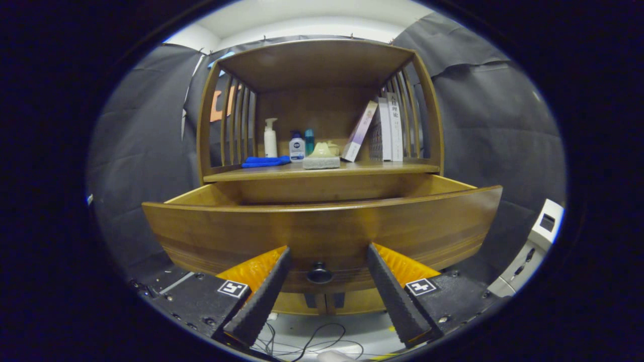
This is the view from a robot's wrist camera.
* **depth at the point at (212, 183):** 29.8 cm
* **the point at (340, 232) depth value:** 13.6 cm
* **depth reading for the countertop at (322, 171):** 29.3 cm
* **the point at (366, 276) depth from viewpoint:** 15.1 cm
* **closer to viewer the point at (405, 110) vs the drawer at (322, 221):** the drawer at (322, 221)
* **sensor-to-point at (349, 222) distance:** 13.5 cm
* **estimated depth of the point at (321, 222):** 13.3 cm
